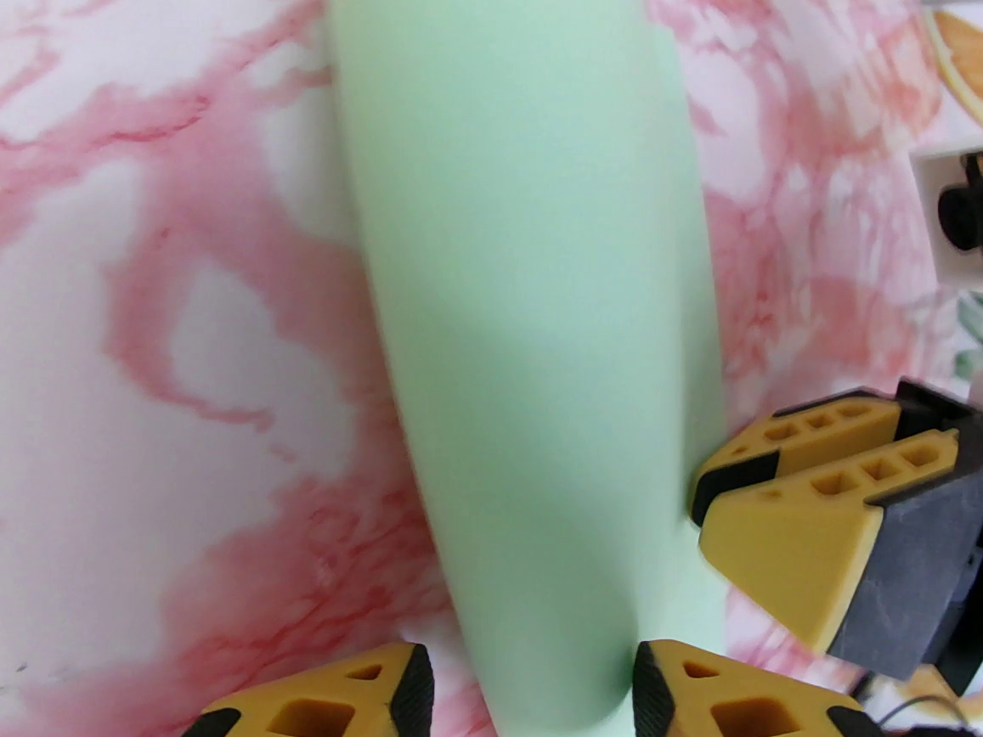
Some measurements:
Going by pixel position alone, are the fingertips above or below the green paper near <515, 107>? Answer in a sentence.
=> In the photo, the fingertips are below the green paper near <515, 107>.
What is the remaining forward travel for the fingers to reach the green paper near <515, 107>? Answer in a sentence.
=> Measured along the approach axis, the fingertips are short of the green paper near <515, 107> by 0.005 m.
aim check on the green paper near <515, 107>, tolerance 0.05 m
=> No.
